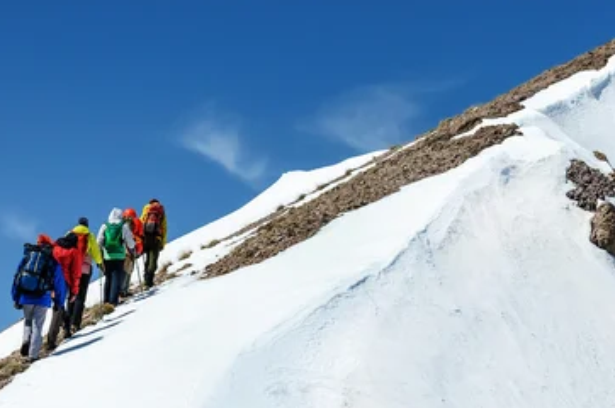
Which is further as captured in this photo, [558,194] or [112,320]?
[558,194]

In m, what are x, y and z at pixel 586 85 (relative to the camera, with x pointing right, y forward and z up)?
(8.92, 26.25, 3.77)

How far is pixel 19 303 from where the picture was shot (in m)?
14.6

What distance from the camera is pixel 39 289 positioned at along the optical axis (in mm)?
14629

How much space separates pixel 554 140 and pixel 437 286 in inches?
341

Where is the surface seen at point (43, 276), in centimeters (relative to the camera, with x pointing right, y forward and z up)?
(-465, 1473, -127)

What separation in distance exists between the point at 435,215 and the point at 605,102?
10.6 metres

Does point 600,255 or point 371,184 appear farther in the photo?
point 371,184

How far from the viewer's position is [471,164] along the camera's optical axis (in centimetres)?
2109

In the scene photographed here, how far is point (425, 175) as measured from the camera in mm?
21709

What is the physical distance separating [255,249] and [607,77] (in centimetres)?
1390

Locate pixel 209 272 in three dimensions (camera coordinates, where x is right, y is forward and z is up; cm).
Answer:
(-226, 1928, -159)

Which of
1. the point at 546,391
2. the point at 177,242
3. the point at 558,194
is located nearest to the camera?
the point at 546,391

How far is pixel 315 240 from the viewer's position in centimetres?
1870

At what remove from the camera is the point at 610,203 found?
19.5 meters

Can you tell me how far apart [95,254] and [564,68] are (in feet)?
62.7

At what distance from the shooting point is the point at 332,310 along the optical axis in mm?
13634

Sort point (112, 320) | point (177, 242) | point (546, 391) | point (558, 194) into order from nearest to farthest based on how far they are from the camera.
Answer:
point (546, 391) → point (112, 320) → point (558, 194) → point (177, 242)

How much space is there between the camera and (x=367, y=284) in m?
14.7

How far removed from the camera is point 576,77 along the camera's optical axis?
27659 millimetres

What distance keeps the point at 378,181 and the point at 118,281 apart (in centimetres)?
792

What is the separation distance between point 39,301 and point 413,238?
7.23 m
